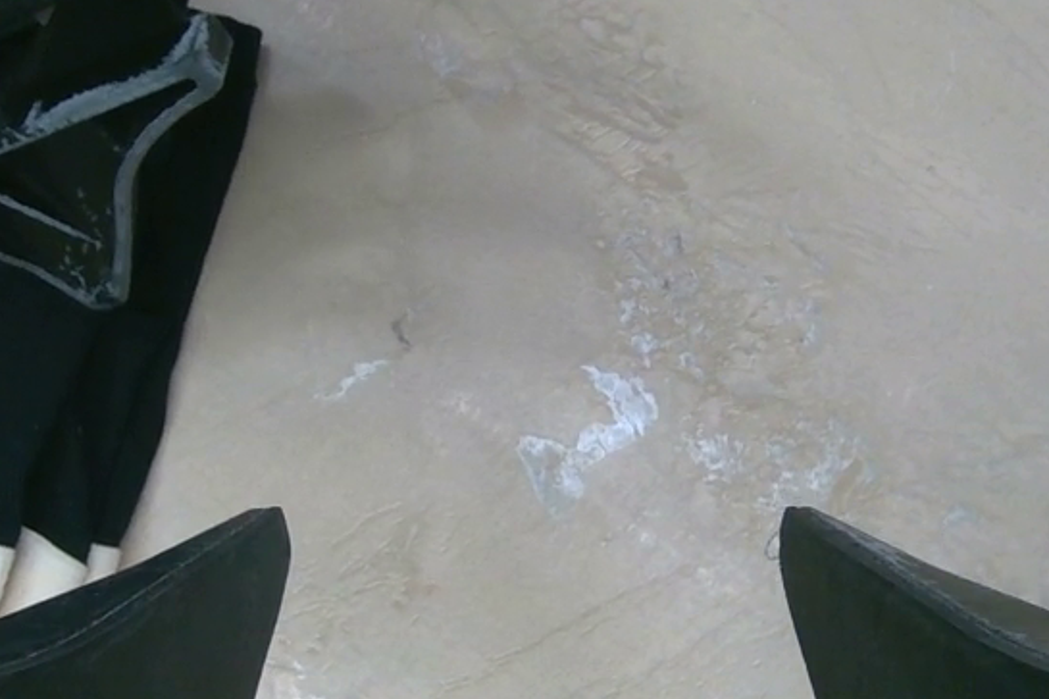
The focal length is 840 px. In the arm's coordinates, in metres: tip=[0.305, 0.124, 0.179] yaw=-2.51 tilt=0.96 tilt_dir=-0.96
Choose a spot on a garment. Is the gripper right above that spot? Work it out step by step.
Garment: pixel (51, 411)
Spot straight below the gripper: (517, 514)
Error right in the image: about -0.163 m
Error up in the image: about 0.035 m
Image right, in the arm's axes = (cos(yaw), sin(yaw)) = (cos(-2.51), sin(-2.51)) = (-0.807, -0.590)
Image up, in the arm's axes = (-sin(yaw), cos(yaw)) = (0.590, -0.807)
Move = error right * image right + error up * image up = -0.163 * (-0.807, -0.590) + 0.035 * (0.590, -0.807) = (0.152, 0.068) m
Target = tip + move = (0.305, 0.124) + (0.152, 0.068) = (0.457, 0.192) m
Length of the move = sqrt(0.152^2 + 0.068^2) = 0.167 m
Lined up (within 0.02 m)? 0.167 >= 0.02, so no
